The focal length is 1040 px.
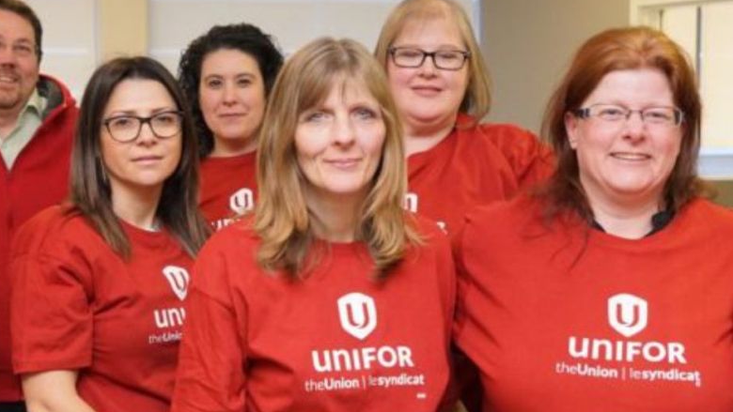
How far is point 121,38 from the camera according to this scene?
7289 mm

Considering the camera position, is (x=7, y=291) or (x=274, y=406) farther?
(x=7, y=291)

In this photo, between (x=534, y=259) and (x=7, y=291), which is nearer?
(x=534, y=259)

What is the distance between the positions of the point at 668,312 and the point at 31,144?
1.93m

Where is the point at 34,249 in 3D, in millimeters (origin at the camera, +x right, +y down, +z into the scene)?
(-659, 86, 2071)

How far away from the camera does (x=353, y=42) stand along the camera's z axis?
1869 mm

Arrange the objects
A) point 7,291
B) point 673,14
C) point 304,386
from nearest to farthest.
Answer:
point 304,386, point 7,291, point 673,14

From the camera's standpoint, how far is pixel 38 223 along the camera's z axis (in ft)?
6.95

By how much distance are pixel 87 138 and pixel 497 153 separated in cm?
100

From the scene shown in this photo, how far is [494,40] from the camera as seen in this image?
8.08m

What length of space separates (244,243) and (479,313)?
46 centimetres

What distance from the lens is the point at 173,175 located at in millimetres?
2286

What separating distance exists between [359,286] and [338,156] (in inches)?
9.2

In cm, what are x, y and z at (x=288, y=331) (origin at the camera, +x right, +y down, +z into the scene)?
(-13, 22, 179)

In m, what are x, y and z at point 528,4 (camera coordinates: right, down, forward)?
(1.21, -1.50, 7.68)

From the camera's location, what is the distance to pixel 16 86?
312 centimetres

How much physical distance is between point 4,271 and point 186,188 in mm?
851

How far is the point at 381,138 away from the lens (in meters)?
1.87

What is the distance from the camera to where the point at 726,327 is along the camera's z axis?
5.98 ft

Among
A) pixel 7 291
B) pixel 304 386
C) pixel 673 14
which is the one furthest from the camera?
pixel 673 14

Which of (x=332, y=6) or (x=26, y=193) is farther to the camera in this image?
(x=332, y=6)

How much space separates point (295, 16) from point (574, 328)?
6229 millimetres

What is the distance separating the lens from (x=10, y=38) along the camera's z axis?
3.27 meters
